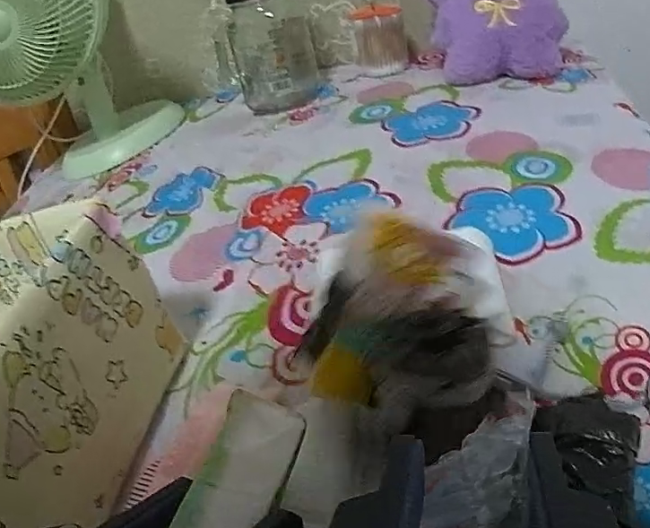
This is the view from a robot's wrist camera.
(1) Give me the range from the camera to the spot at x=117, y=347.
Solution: The spot at x=117, y=347 sits about 238 millimetres away.
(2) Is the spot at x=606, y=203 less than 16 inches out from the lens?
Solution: Yes
